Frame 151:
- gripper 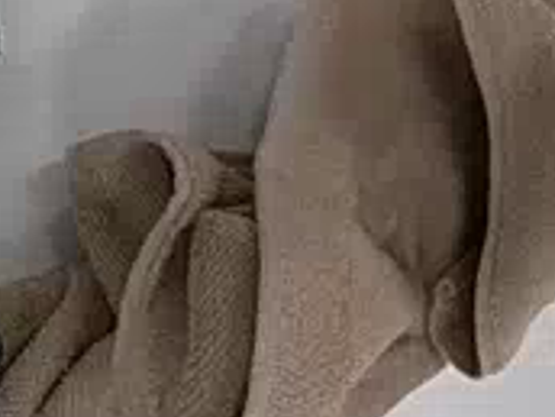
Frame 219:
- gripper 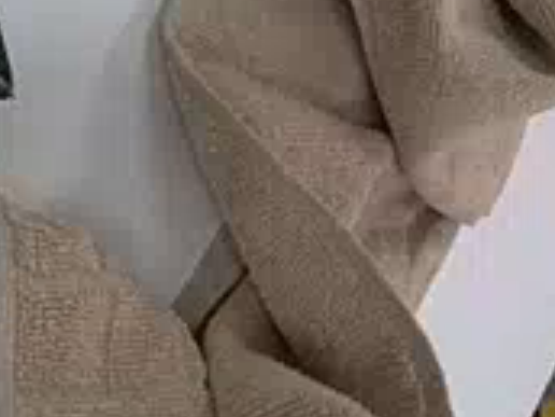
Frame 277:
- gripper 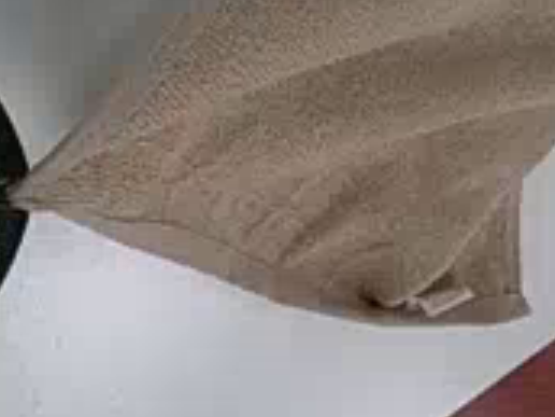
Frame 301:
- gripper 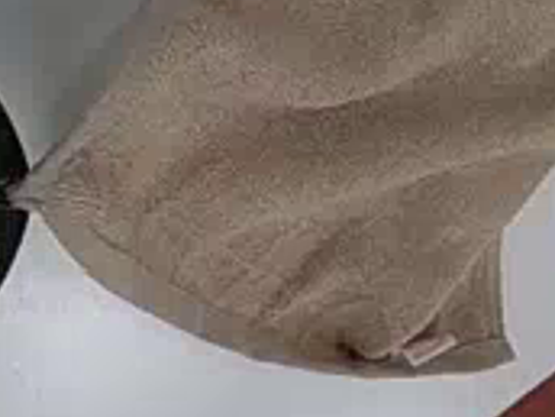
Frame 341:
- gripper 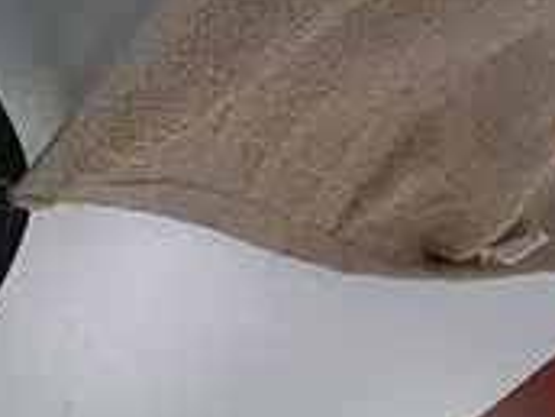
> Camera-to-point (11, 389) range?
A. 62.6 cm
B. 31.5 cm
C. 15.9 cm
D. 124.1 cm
B
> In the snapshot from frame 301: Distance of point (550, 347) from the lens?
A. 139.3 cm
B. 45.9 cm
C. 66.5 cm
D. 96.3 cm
B
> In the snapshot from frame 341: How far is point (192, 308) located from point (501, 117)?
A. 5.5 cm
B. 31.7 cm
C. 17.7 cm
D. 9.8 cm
C
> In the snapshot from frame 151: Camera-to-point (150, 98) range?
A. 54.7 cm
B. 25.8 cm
B
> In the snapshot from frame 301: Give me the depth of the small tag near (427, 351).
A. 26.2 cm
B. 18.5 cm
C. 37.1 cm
C
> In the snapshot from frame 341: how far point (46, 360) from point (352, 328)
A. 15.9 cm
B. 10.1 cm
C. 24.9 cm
A
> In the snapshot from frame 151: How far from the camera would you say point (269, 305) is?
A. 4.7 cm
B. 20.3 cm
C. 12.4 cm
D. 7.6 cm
B
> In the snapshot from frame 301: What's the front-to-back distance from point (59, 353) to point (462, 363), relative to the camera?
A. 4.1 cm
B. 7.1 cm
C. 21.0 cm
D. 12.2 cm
B
